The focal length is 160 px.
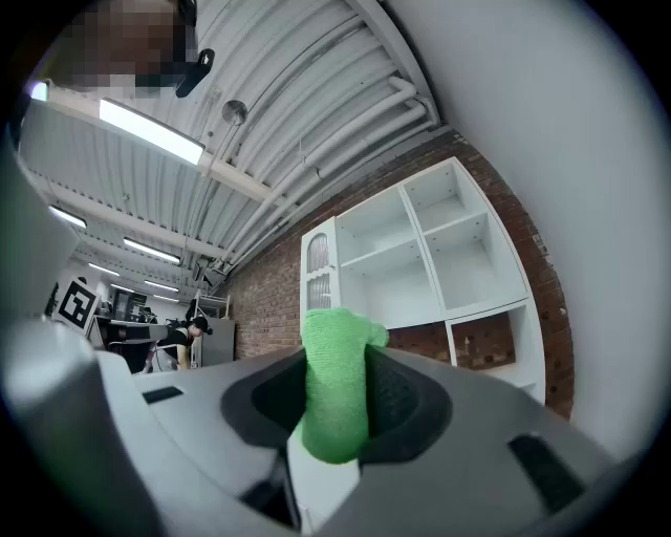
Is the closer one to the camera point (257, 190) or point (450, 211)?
point (450, 211)

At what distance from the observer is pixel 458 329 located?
617mm

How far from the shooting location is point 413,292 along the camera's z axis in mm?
764

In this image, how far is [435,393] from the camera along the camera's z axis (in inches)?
1.73

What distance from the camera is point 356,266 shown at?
2.678 feet

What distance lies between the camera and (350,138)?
1102 mm

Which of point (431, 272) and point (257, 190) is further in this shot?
point (257, 190)

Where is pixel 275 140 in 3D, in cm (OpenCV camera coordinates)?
(-61.4, -129.6, 128.3)

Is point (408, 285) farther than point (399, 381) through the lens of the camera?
Yes

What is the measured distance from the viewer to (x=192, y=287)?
10.718 ft

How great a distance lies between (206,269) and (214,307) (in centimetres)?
99.2

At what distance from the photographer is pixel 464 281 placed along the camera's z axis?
2.005ft

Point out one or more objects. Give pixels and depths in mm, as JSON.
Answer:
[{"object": "cloth", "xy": [333, 409], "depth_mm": 75}]

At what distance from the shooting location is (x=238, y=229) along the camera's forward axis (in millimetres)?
2510

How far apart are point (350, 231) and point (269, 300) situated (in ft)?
4.561

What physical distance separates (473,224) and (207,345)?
3.298 meters

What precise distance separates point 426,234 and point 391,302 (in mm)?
413

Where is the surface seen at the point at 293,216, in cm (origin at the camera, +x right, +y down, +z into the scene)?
(-50.0, -60.1, 175.7)
